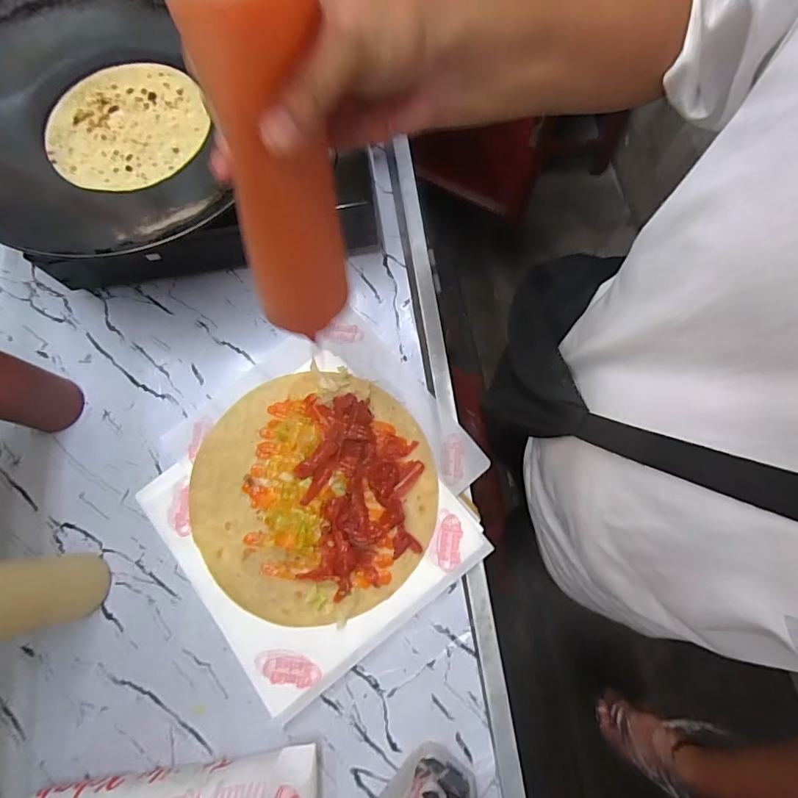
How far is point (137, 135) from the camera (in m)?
0.451
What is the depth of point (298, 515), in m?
0.476
